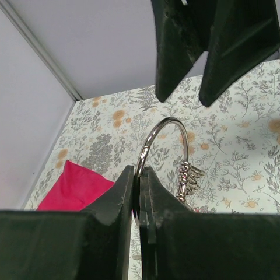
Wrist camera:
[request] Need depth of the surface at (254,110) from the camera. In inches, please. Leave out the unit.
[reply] 21.3
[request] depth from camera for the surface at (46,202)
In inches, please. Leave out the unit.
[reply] 23.9
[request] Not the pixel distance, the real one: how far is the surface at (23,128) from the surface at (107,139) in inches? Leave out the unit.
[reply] 10.7
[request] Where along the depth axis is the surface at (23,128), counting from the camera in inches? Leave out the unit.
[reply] 27.9
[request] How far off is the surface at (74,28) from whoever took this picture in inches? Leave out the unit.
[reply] 28.3
